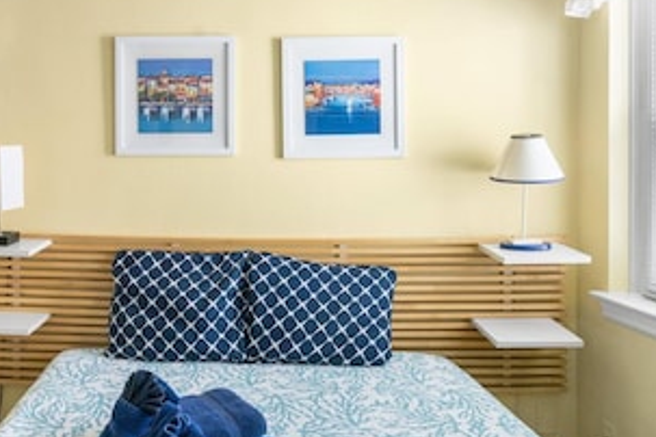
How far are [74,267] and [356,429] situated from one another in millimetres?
1545

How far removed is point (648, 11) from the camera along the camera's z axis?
3.09 meters

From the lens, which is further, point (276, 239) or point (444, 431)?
point (276, 239)

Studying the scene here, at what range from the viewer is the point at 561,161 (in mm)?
3372

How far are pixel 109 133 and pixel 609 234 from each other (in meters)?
1.95

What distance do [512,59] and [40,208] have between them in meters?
1.96

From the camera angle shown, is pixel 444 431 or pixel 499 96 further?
pixel 499 96

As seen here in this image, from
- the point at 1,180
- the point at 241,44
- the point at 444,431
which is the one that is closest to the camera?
the point at 444,431

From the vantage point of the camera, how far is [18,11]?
10.5 feet

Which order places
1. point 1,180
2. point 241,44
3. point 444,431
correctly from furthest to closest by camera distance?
point 241,44
point 1,180
point 444,431

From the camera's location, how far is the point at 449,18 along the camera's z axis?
10.9ft

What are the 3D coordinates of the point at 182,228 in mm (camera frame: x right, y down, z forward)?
(-586, 40, 3231)

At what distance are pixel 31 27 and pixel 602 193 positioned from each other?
2293 millimetres

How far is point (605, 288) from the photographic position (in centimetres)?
319

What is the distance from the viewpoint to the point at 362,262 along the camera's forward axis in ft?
10.7

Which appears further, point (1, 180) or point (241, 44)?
point (241, 44)

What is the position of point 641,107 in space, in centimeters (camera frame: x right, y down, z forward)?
(111, -39, 310)

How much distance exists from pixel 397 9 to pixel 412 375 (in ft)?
4.79

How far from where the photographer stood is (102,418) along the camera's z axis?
6.99 feet

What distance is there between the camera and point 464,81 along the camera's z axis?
333cm

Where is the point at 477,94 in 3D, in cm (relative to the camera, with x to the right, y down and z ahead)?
(57, -48, 334)

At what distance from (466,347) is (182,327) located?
1162 millimetres

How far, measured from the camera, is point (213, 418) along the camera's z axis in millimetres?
1917
